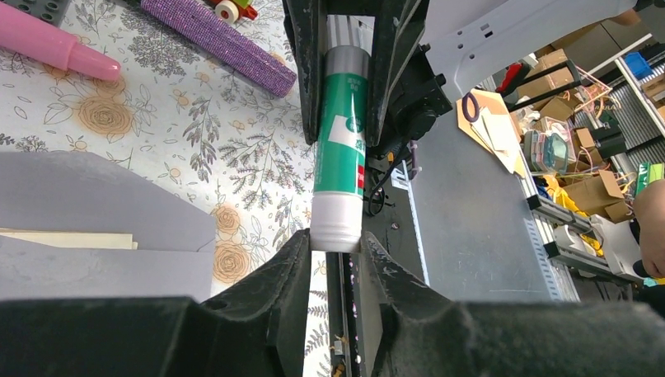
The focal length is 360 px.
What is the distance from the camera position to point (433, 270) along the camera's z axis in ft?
1.58

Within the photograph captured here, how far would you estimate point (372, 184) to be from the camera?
48.0cm

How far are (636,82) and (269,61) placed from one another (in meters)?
4.28

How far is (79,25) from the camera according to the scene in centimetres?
35.0

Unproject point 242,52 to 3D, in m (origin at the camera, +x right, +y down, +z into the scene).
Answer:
(-0.106, -0.160, 0.420)

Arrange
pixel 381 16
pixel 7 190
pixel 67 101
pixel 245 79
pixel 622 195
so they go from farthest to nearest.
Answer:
pixel 622 195 → pixel 245 79 → pixel 67 101 → pixel 7 190 → pixel 381 16

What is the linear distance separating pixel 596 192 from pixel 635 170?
2.948ft

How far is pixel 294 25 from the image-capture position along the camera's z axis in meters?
0.13

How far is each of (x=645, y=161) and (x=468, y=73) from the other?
3.95 m

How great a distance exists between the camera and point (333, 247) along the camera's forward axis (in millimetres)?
129

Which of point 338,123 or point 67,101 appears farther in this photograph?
point 67,101

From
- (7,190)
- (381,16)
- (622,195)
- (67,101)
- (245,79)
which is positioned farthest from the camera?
(622,195)

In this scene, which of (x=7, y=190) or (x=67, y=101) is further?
(x=67, y=101)

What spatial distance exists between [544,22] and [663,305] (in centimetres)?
90.2

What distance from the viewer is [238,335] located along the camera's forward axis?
0.04 m

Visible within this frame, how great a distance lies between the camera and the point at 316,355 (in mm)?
330

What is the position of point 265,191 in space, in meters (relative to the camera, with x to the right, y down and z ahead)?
(-0.072, 0.004, 0.386)

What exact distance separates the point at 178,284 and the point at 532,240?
0.67 meters

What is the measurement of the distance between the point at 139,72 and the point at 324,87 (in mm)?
305

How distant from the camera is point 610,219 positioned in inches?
108.91

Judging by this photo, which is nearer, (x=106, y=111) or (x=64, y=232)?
(x=64, y=232)

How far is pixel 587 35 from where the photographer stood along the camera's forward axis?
3.58 metres

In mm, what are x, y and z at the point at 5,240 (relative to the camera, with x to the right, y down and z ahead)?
(-222, 35, 242)
